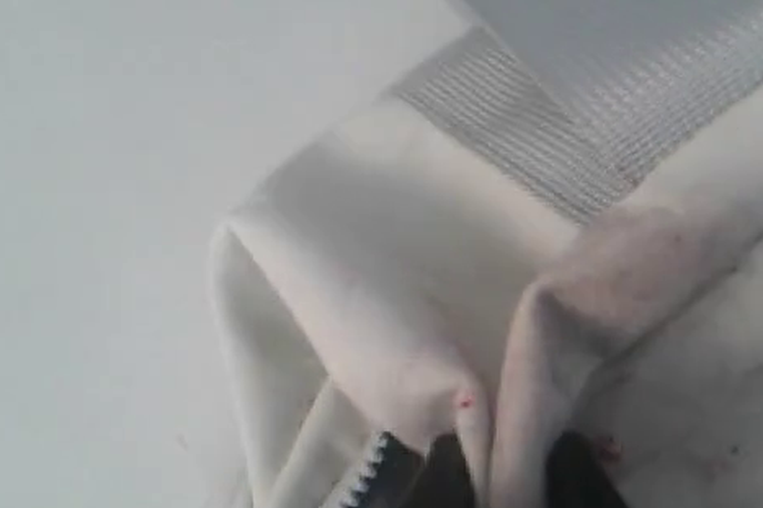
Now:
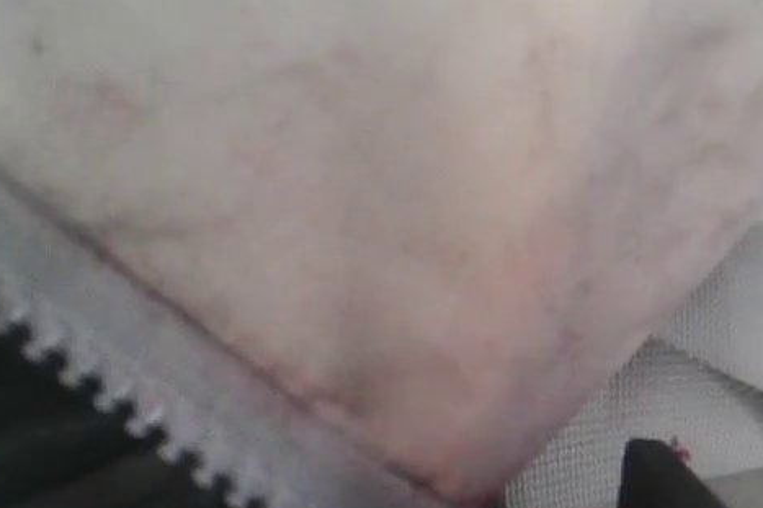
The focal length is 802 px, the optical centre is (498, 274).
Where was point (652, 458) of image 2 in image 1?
on the gripper
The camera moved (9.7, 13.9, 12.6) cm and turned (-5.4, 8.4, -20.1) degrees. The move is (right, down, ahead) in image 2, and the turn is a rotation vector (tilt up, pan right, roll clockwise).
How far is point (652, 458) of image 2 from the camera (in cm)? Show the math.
Same point in image 1: it moves with the camera, so can't triangulate
Estimated depth ≈ 10.8 cm
